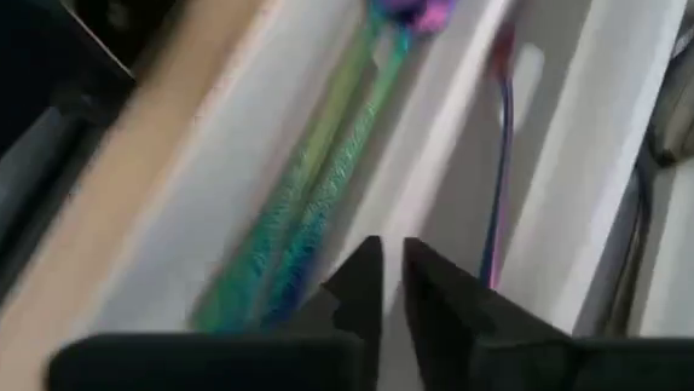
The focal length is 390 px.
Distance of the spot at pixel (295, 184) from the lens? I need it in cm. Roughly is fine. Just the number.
12
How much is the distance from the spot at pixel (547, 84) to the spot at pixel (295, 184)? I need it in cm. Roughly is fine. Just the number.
11
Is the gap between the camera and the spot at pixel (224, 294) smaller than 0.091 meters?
No
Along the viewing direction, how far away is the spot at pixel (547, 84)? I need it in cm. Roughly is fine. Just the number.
15
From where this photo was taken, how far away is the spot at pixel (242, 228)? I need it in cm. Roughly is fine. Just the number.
12
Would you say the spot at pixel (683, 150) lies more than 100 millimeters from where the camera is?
Yes
